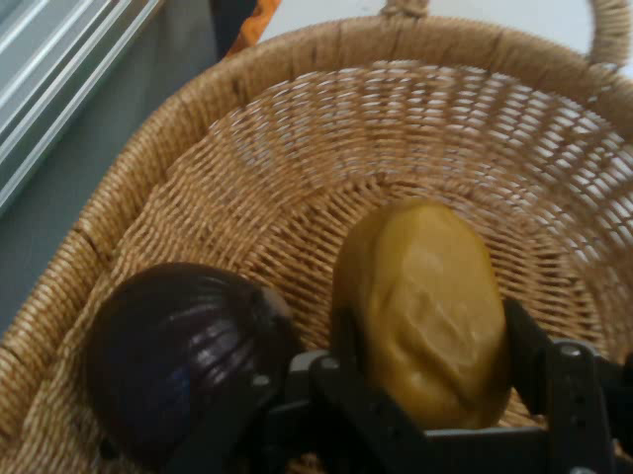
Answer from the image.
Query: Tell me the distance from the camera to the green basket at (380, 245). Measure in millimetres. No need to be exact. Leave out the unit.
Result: not in the image
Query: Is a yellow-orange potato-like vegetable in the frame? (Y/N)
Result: Y
